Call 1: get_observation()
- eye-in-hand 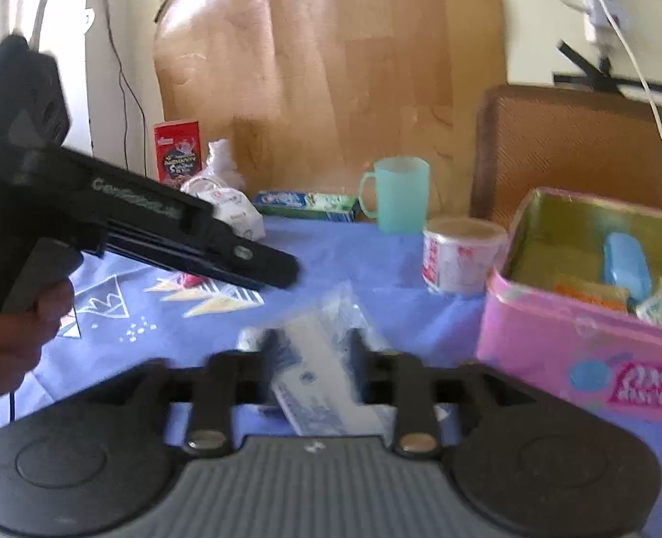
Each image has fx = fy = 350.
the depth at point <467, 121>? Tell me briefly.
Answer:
Roughly 0.468 m from the viewpoint.
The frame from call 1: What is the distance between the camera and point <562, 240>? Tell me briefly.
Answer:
Its depth is about 0.380 m.
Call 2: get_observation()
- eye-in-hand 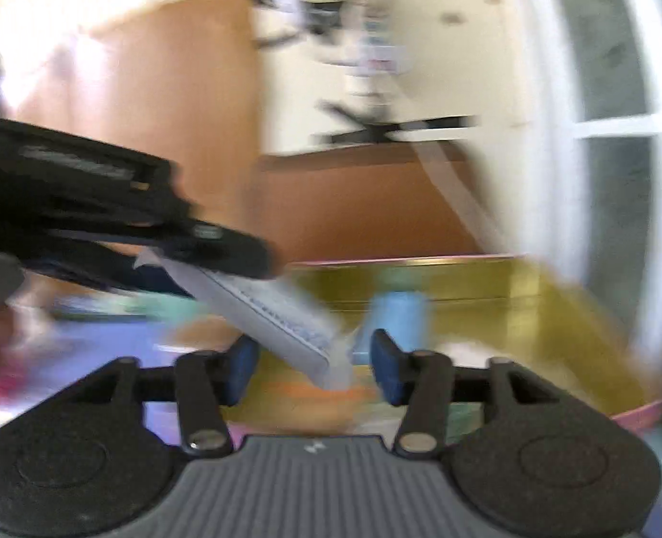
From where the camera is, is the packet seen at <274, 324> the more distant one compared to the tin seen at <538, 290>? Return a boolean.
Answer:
false
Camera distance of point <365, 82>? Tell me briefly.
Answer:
Looks like 0.458 m.
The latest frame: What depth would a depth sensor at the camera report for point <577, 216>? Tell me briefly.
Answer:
Roughly 0.442 m.
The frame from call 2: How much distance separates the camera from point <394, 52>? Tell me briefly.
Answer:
Somewhere near 0.390 m.
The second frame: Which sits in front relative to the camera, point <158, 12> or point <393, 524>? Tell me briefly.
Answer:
Point <393, 524> is closer to the camera.
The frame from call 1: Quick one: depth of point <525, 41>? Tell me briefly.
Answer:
0.377 m.
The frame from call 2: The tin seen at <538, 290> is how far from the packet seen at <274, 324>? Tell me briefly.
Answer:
It comes to 0.355 m.
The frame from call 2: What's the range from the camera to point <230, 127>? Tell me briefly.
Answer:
Close to 0.476 m.
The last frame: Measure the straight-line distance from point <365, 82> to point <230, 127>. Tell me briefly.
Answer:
0.207 m or so.
